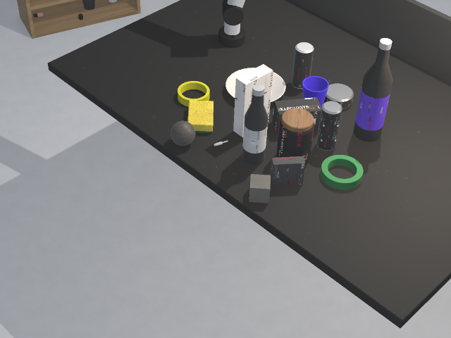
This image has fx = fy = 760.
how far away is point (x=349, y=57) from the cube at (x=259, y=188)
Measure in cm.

Best guess: 71cm.

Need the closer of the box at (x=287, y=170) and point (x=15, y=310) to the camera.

the box at (x=287, y=170)

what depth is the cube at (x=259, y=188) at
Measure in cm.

Looks like 187cm.

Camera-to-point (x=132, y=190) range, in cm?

The camera is 286cm from point (x=132, y=190).

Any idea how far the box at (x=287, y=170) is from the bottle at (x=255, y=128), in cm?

About 13cm.

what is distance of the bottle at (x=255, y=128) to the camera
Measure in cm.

I'd say 192cm.

